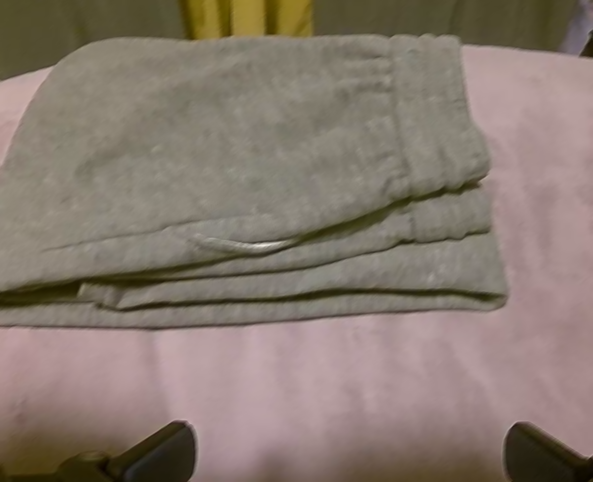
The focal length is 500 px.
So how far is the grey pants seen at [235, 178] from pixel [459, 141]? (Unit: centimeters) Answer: 12.7
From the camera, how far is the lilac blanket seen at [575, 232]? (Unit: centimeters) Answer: 32.1
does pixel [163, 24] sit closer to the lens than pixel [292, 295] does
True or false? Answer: false
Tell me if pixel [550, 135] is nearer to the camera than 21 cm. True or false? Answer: false
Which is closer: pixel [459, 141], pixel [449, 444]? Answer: pixel [449, 444]
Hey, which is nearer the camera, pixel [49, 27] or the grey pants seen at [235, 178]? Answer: grey pants seen at [235, 178]
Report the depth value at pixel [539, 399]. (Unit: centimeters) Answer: 24.4
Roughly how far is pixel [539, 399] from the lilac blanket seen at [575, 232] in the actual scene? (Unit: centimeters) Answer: 14.1
